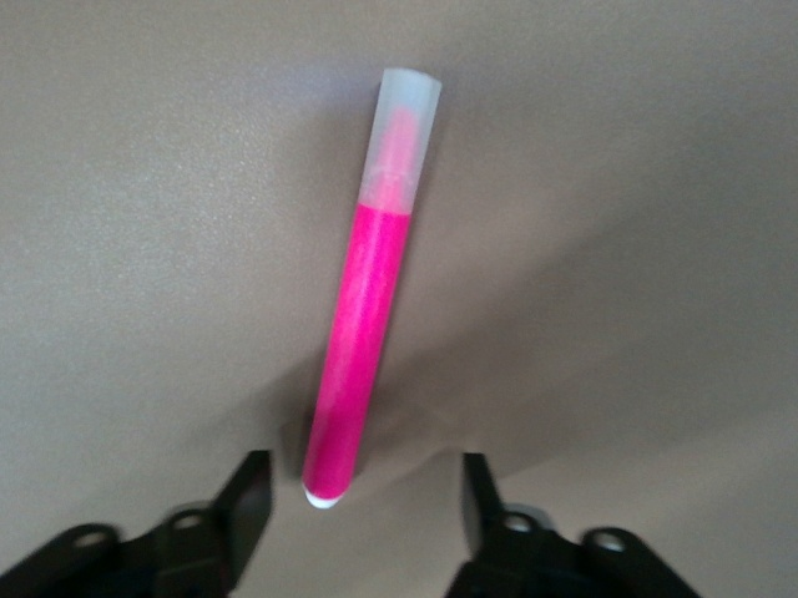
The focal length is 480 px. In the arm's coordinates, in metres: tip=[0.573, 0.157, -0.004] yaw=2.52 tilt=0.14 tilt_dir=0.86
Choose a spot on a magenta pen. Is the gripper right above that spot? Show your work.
Magenta pen: at (363, 329)
Where the gripper would land: (370, 474)
Offset right in the picture ~ 0.000 m
Offset up in the picture ~ 0.055 m
Picture right, in the arm's axes = (cos(yaw), sin(yaw)) = (cos(2.52), sin(2.52)) = (-0.813, 0.582)
Picture up, in the arm's axes = (-sin(yaw), cos(yaw)) = (-0.582, -0.813)
Move = offset right * picture right + offset up * picture up = 0.000 * (-0.813, 0.582) + 0.055 * (-0.582, -0.813) = (-0.032, -0.045) m
New position = tip + move = (0.573, 0.157) + (-0.032, -0.045) = (0.541, 0.112) m
Distance to move = sqrt((-0.032)**2 + (-0.045)**2) = 0.055 m
Lined up (within 0.02 m)? 0.055 >= 0.02, so no
